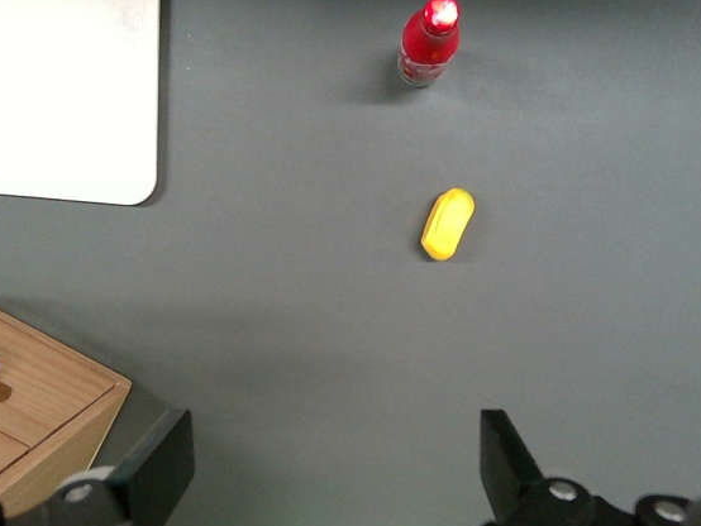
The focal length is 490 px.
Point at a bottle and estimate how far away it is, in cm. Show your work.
Pixel: (429, 39)
Edge pixels: (405, 27), (455, 52)
Apparent size = √((455 − 405)² + (52 − 27)²) = 56 px
Physical size ≈ 4.9 cm
Distance = focal length × physical size / apparent size = 490 × 4.9 / 56 = 42.9 cm
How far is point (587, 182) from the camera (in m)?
0.568
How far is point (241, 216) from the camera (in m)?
0.576
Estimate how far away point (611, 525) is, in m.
0.093
